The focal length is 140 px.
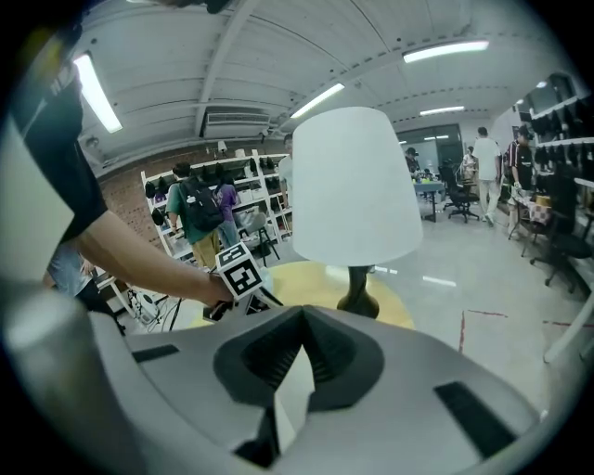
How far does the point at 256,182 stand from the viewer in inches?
110.60

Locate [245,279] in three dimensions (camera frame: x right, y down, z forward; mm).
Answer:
(-99, 76, 230)

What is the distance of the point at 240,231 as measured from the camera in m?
2.337

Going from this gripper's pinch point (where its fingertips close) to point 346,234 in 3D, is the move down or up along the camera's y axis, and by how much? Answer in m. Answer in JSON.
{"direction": "up", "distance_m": 0.055}

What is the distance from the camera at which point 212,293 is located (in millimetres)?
226

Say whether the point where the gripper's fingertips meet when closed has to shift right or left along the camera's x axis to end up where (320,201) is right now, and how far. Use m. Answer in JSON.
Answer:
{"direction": "right", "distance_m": 0.029}

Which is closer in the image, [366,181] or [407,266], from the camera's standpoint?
[366,181]

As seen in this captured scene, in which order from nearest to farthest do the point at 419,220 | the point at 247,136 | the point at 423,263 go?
the point at 419,220, the point at 423,263, the point at 247,136

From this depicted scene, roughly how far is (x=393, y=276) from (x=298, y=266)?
1.293 metres

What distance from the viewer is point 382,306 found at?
30.3 centimetres

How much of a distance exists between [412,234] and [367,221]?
0.069m

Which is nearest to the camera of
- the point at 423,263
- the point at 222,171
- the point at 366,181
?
the point at 366,181

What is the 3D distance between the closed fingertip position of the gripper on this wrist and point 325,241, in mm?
80

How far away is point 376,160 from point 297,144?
10.6 centimetres

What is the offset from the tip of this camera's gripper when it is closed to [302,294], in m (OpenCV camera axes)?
(0.008, 0.138, 0.335)

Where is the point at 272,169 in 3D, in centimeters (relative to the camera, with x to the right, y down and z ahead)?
(-66.5, -151.8, 295.5)

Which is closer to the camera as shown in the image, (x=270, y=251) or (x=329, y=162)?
(x=329, y=162)

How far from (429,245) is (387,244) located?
7.503 feet

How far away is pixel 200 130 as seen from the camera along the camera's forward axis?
205.6 cm

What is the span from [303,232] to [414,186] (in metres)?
3.026

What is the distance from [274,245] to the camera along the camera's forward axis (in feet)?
9.964

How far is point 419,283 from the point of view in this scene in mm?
1131

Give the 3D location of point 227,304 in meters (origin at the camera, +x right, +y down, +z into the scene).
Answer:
(-0.144, 0.133, 0.239)

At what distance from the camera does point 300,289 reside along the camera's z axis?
46.1 cm

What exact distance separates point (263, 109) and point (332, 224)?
366.8 cm

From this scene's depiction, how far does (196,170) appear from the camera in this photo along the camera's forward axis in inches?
74.03

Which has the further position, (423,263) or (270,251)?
(270,251)
